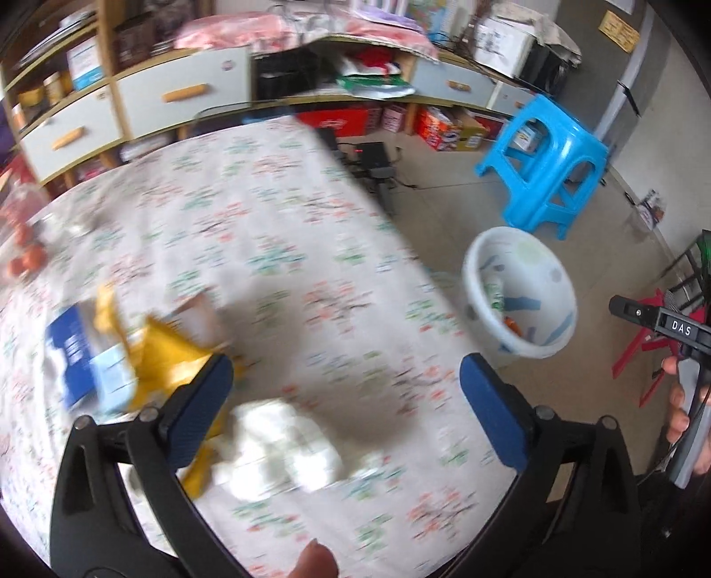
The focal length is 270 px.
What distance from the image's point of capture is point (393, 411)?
0.191 m

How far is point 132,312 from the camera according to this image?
0.197 m

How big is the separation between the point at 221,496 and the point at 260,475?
54mm

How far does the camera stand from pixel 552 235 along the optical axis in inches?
34.73

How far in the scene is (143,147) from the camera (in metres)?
0.589

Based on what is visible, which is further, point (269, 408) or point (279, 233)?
point (279, 233)

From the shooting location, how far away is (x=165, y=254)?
0.763 ft

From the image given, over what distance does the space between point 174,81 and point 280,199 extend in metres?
0.593

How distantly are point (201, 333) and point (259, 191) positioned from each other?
0.185 metres

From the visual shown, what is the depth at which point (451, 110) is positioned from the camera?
1025mm

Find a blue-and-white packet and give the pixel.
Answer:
(76,351)

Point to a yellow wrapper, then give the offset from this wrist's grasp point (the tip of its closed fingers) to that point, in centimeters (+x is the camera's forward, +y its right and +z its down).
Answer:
(169, 360), offset (1.0, -11.0, 1.6)

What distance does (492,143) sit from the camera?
1.182 meters

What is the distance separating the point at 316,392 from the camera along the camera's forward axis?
0.629ft

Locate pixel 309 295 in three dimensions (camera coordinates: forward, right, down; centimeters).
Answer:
(23.4, -3.1, 1.3)

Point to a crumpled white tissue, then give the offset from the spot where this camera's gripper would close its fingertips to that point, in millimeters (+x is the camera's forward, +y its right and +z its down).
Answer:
[285, 445], offset (-1, -33, 57)

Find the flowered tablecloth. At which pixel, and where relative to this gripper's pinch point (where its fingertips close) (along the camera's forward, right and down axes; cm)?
[267, 249], offset (12.2, -7.4, -6.3)

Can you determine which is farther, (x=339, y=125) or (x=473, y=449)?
(x=339, y=125)

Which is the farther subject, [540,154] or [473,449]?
[540,154]

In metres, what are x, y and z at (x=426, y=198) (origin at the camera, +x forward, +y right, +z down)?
(0.831, 0.262, -0.263)

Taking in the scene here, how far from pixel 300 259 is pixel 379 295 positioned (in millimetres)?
79
